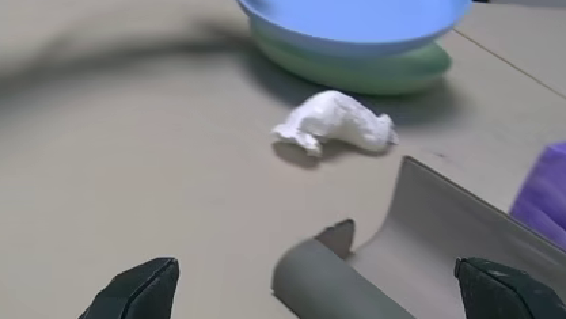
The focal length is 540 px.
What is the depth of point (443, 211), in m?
0.26
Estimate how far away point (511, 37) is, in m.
0.72
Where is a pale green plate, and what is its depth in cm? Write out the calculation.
Location: (409, 72)
Opposite edges: (269, 57), (443, 73)
Apparent span = sqrt((443 - 269)^2 + (73 - 57)^2) = 175 px
Actual span: about 15.1 cm
Depth = focal length * actual span / apparent span = 540 * 15.1 / 175 = 46.6 cm
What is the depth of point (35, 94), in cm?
36.1
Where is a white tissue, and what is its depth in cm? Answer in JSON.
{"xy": [330, 116], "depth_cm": 34.5}
